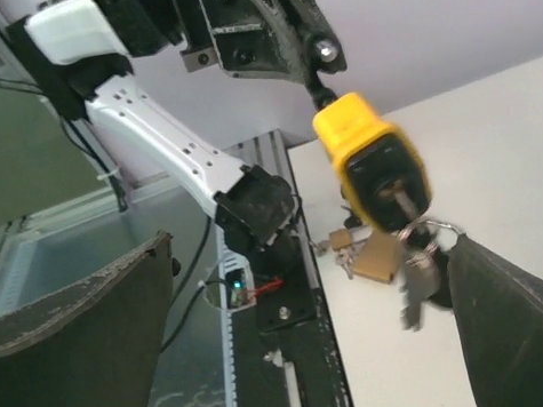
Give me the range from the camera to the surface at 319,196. 28.5 in or so.
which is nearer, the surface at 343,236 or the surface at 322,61 It looks like the surface at 322,61 is nearer.
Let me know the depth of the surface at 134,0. I'd say 13.7 in.
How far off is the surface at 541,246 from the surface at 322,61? approx 18.0 in
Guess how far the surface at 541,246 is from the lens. Somewhere near 21.0 in.
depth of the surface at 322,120 Roughly 7.2 in.
